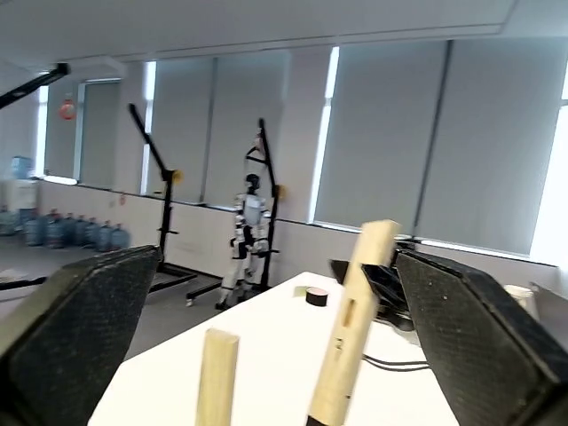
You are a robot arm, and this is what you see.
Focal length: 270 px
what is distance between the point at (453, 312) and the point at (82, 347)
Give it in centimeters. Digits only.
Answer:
8.9
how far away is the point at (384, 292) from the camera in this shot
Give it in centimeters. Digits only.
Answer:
26.0
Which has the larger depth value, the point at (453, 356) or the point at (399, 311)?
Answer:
point at (399, 311)
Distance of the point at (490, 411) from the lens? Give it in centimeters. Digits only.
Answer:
5.5
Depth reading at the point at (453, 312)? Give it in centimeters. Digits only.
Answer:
6.8
